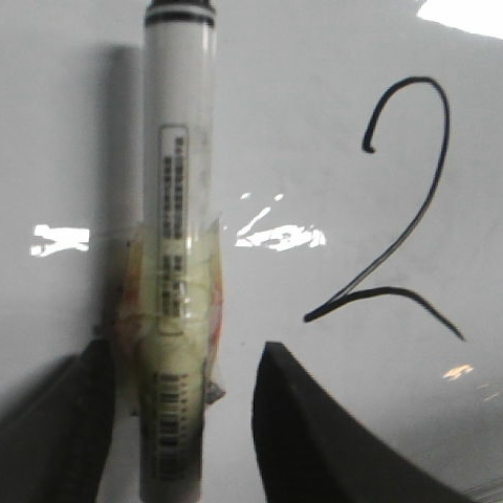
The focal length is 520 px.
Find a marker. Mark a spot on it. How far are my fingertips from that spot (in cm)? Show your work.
Where the fingertips would meet: pixel (187, 377), depth ~ 11.6 cm
Marker: pixel (175, 292), depth ~ 10.7 cm
Forward = object depth - fingertip depth = 10.7 - 11.6 = -0.9 cm
Right of the fingertips ~ -0.2 cm
Down from the fingertips ~ -2.0 cm
Total distance = sqrt(forward**2 + right**2 + down**2) = sqrt((-0.9)**2 + (-0.2)**2 + (-2.0)**2) = 2.2 cm
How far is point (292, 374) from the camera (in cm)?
9.7
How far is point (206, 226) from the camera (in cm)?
13.7
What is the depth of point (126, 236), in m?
0.128
